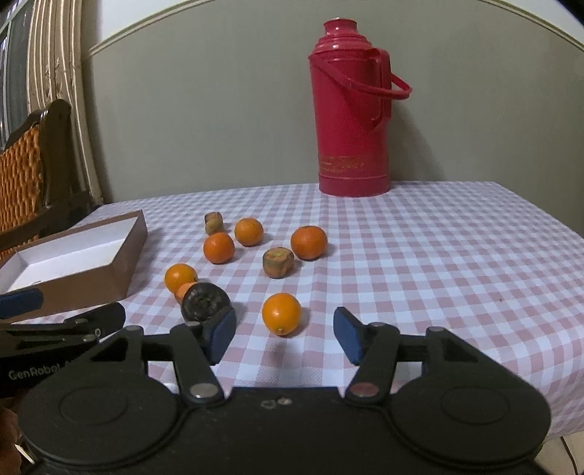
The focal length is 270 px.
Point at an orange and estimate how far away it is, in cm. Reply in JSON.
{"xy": [280, 310], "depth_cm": 19.8}
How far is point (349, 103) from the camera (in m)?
0.421
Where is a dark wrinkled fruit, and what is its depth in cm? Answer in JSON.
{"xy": [203, 299], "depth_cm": 20.9}
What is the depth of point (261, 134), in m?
0.615
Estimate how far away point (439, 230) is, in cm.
33.9
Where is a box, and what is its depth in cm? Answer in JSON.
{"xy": [82, 259], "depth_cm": 36.5}
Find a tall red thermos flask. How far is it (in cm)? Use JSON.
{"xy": [345, 106], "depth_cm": 42.7}
